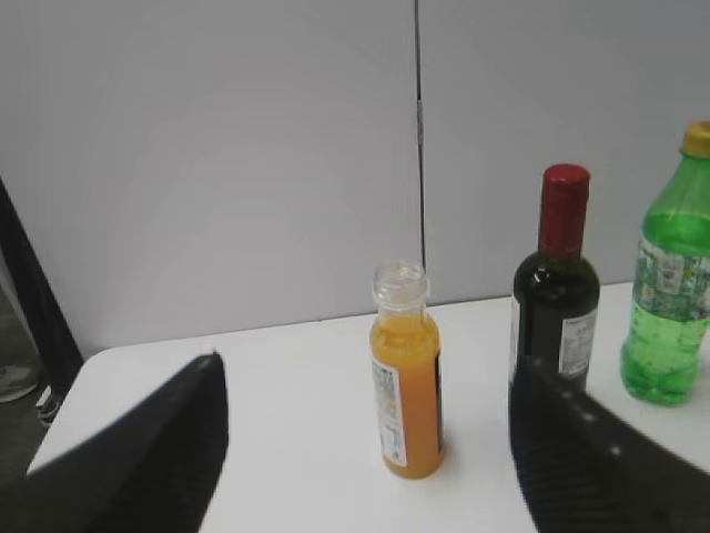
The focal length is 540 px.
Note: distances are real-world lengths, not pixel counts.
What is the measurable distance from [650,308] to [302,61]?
0.353 meters

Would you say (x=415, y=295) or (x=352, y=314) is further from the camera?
(x=352, y=314)

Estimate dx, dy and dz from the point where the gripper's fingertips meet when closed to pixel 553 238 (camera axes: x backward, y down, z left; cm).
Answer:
(-21.5, -4.0, -11.7)

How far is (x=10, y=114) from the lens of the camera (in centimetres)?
47.8

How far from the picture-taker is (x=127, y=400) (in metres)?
0.511

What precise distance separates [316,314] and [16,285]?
1.011ft

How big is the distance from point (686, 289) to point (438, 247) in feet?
0.816

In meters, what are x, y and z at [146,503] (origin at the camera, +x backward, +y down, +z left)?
(-0.081, 0.037, 0.031)

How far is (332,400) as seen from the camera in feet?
1.596

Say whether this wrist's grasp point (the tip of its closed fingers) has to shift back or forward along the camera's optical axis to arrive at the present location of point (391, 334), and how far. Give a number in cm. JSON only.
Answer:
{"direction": "forward", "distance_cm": 23.3}

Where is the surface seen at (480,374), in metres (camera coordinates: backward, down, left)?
(-0.499, 0.113, -0.112)

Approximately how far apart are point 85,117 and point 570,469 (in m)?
0.509

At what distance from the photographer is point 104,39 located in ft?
1.507

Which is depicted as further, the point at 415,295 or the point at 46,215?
the point at 46,215

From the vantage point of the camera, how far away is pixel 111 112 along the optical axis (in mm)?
489

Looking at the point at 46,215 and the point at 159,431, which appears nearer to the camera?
the point at 159,431

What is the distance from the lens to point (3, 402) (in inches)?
61.41

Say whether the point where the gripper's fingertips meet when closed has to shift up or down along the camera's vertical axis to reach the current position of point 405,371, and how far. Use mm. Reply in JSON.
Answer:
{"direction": "down", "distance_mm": 46}

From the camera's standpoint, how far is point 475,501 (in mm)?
391

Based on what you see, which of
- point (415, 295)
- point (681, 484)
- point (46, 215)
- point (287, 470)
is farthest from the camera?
point (46, 215)

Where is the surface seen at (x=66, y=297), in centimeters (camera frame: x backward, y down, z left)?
(-57.4, 4.8, 30.6)

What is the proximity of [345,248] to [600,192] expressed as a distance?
0.275 meters

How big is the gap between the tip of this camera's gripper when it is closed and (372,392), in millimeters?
384

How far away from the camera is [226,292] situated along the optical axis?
1.961 ft

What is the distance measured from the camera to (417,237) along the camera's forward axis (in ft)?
1.931

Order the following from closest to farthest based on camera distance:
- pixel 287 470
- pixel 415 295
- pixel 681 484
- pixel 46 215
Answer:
pixel 681 484 < pixel 415 295 < pixel 287 470 < pixel 46 215

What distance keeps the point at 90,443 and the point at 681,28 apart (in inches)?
23.03
